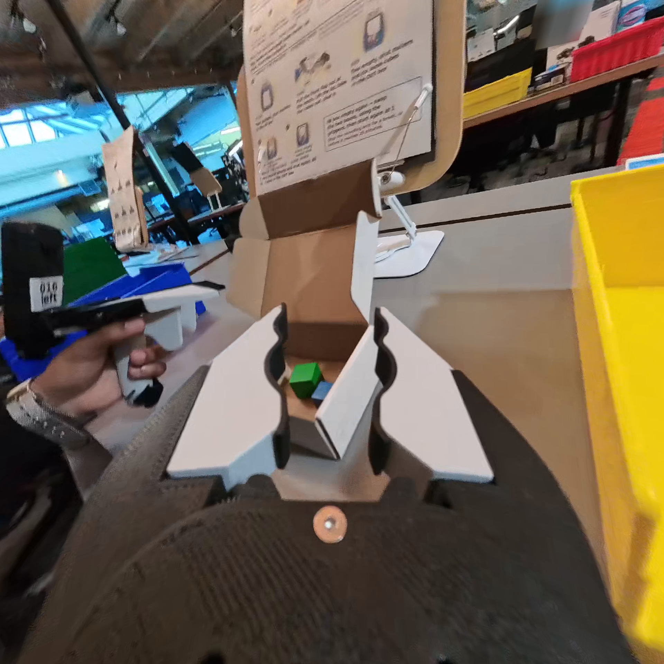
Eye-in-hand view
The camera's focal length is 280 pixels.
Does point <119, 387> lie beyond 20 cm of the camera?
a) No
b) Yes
b)
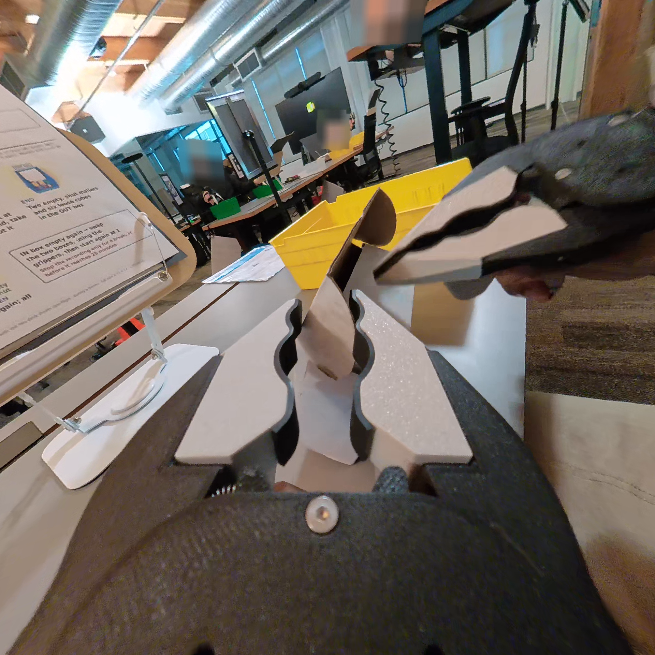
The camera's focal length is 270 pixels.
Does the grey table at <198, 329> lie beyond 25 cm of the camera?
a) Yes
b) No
a)
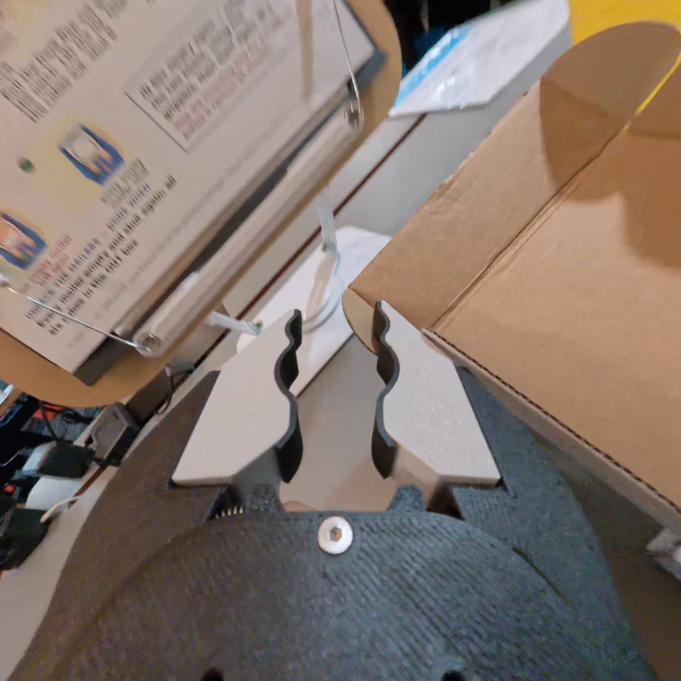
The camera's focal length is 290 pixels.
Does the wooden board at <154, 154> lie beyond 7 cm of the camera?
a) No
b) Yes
b)
